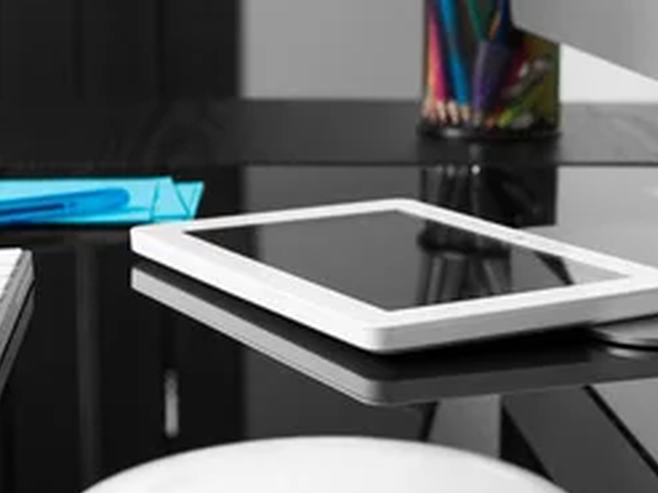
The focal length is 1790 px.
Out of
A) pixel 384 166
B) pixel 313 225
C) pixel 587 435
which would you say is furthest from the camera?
pixel 384 166

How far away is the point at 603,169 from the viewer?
3.71ft

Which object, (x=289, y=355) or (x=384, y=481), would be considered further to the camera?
(x=289, y=355)

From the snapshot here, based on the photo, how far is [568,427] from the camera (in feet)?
1.74

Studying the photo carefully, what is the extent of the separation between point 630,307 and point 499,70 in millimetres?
635

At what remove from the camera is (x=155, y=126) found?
52.1 inches

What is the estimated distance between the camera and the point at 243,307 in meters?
0.69

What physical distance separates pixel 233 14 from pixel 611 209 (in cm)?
164

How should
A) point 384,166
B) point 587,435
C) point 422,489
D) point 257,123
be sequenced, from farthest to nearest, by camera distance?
point 257,123 > point 384,166 > point 587,435 > point 422,489

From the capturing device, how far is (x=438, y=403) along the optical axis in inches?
21.5

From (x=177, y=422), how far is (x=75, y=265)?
268 mm

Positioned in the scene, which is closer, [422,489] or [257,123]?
[422,489]

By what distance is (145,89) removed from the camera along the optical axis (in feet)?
8.37

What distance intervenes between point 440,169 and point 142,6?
1.50 metres

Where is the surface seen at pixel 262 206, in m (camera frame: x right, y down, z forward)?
(-0.04, -0.02, 0.96)

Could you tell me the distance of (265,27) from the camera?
2.58 metres

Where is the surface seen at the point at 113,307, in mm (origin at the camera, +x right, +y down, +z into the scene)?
(-85, 24, 717)

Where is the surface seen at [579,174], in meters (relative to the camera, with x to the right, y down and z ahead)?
(0.16, -0.05, 1.11)

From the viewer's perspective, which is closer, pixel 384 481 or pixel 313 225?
pixel 384 481

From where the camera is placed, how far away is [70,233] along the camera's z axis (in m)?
0.88

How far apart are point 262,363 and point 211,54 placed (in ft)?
6.51

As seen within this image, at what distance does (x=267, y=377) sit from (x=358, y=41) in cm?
202

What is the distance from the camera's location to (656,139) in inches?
50.2
